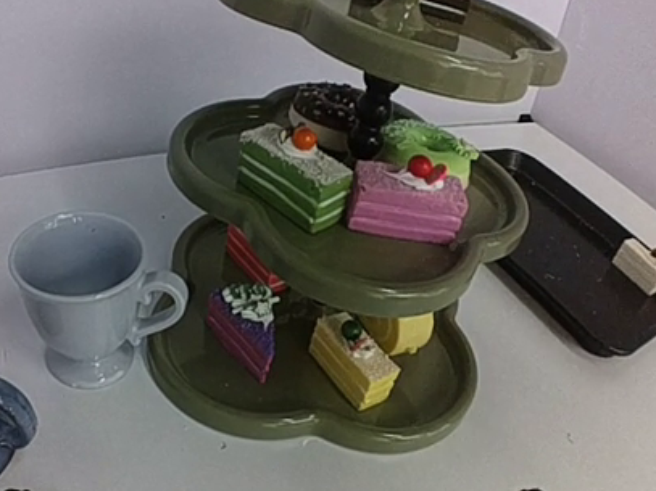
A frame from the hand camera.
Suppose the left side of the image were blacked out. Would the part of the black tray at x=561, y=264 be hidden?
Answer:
no
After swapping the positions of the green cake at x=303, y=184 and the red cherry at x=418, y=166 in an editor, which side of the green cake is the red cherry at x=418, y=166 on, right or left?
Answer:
left
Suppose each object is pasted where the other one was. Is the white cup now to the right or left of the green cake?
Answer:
right
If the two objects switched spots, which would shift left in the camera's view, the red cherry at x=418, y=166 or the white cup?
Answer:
the red cherry
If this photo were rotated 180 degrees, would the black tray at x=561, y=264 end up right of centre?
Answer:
no
